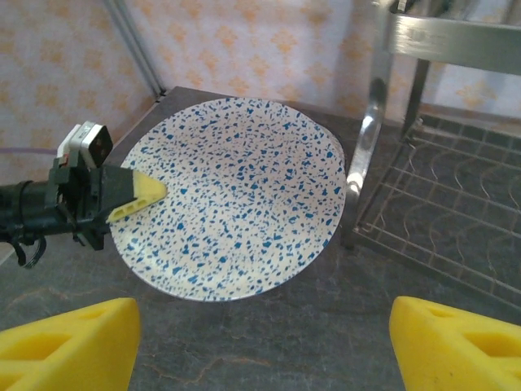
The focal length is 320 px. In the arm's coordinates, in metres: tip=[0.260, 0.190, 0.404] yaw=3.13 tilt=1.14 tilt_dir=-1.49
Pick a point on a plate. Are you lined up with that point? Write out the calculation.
Plate: at (232, 191)
Where the gripper would land if lowered straight down: below the image
Offset right in the image ≈ -0.067 m
Offset up in the image ≈ 0.186 m
Image right, in the arm's axes = (cos(yaw), sin(yaw)) = (cos(3.13), sin(3.13)) = (-1.000, 0.012)
Image up, in the arm's axes = (-sin(yaw), cos(yaw)) = (-0.012, -1.000)
Move = offset right · image right + offset up · image up = -0.067 · (-1.000, 0.012) + 0.186 · (-0.012, -1.000) = (0.065, -0.187) m
Target = tip + move = (0.260, 0.190) + (0.065, -0.187) = (0.325, 0.003) m
Length of the move = √(0.065² + (-0.187)²) = 0.198 m
Lined up (within 0.02 m)? 0.198 ≥ 0.02, so no
